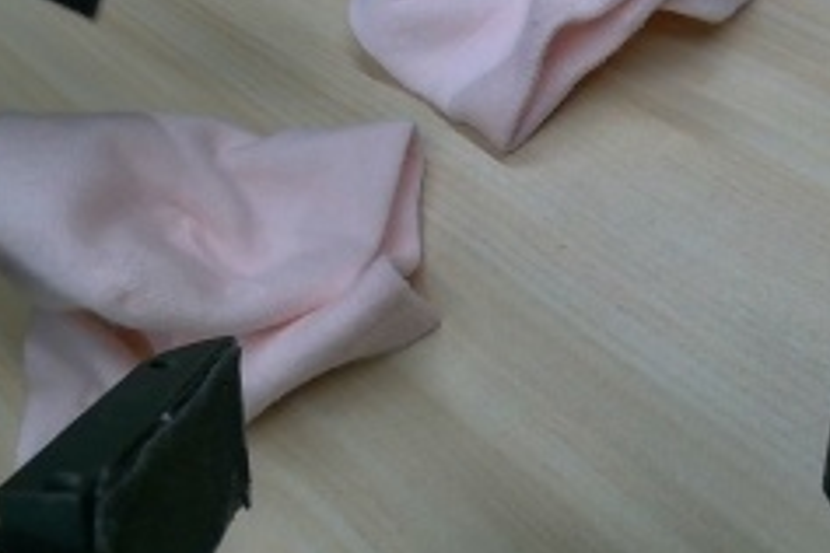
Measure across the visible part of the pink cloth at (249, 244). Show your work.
True size ≈ 7.6 cm
Edge pixels: (24, 286), (417, 214)
Size in the image = √((417 − 24)² + (286 − 214)²) = 400 px
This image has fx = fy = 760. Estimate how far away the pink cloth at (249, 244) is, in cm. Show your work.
Distance from the camera = focal length × true size / size in the image = 760 × 7.6 / 400 = 14.4 cm
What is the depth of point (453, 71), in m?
0.180
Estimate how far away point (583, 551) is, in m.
0.133
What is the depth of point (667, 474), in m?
0.135
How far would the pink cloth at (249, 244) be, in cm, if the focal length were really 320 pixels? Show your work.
Distance from the camera = focal length × true size / size in the image = 320 × 7.6 / 400 = 6.1 cm
